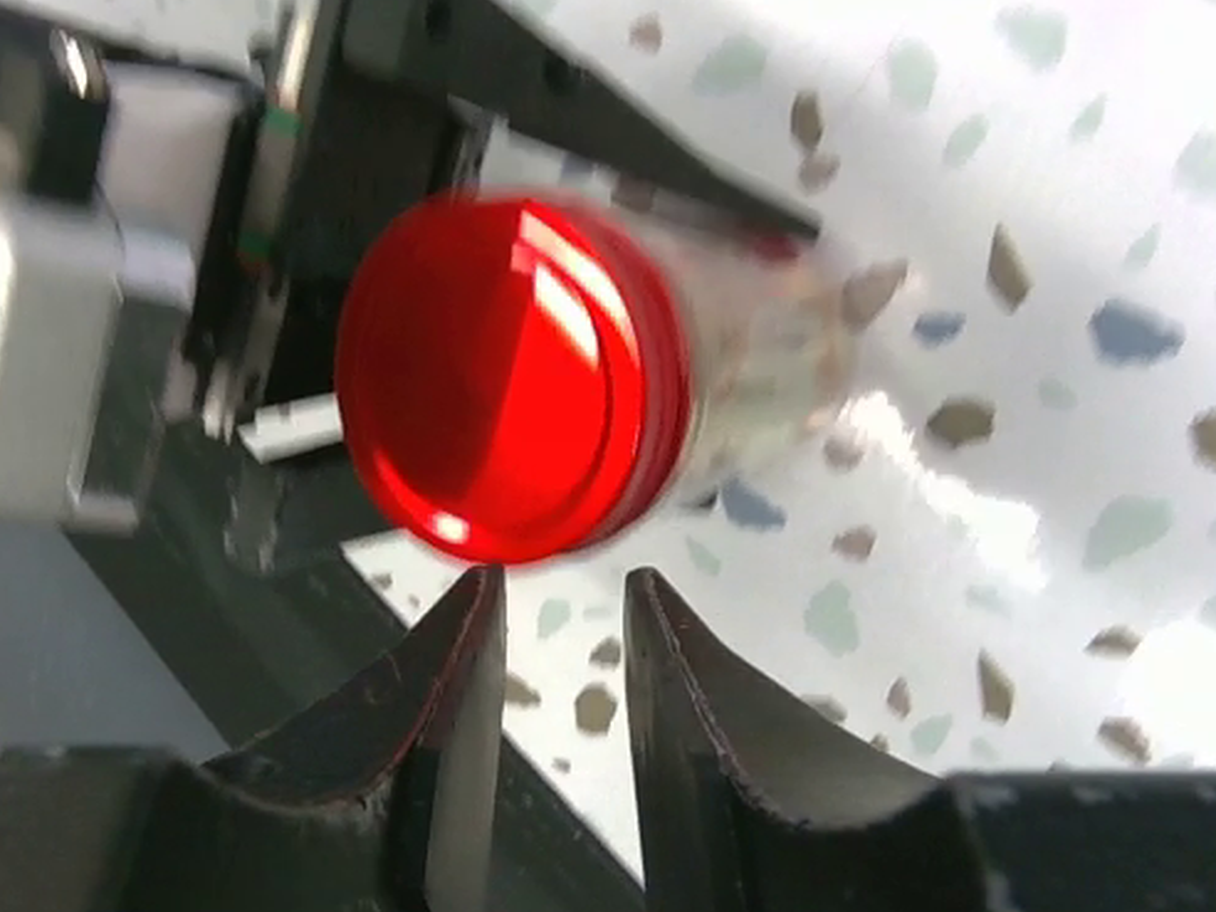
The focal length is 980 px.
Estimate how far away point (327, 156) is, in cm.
17.3
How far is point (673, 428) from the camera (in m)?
0.155
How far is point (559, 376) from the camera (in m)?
0.152
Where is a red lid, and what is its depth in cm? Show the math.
Pixel: (510, 344)
Edge pixels: (511, 198), (511, 562)
Size in pixels = 562 − 198 = 364 px
True size ≈ 5.9 cm
Distance = focal length × true size ÷ size in pixels = 980 × 5.9 ÷ 364 = 15.9 cm
